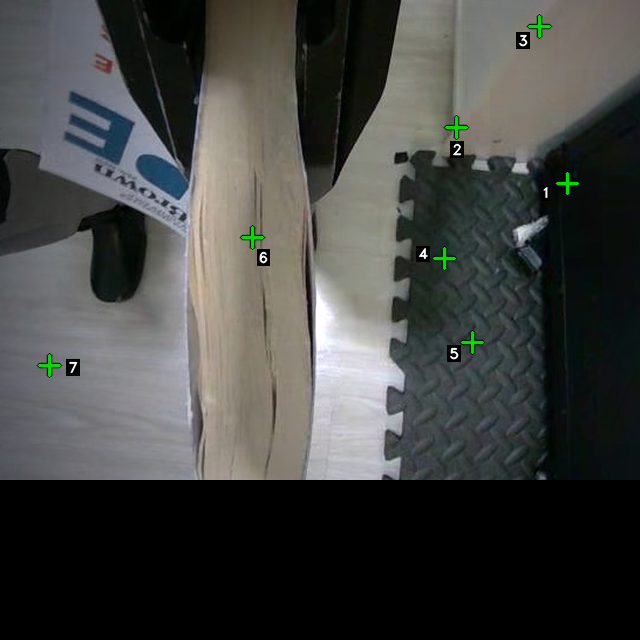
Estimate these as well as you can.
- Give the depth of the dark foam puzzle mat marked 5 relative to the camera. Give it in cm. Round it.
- 61 centimeters
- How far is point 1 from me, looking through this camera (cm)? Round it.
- 56 centimeters
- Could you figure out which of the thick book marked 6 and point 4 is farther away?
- point 4
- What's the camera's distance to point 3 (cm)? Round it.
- 37 centimeters
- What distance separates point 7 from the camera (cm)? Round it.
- 62 centimeters
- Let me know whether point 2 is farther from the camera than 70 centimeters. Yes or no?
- no
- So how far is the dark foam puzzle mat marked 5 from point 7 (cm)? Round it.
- 55 centimeters
